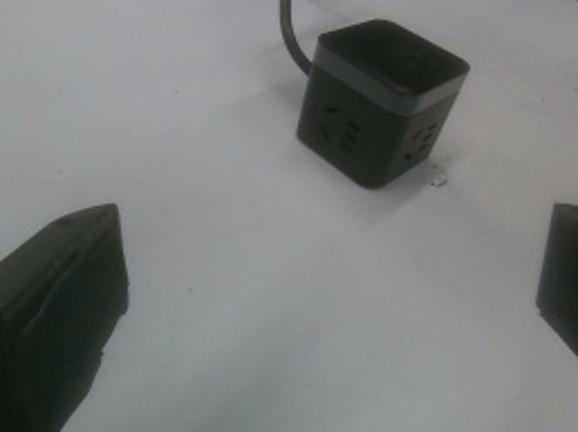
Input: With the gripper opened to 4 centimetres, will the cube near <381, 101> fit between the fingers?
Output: no
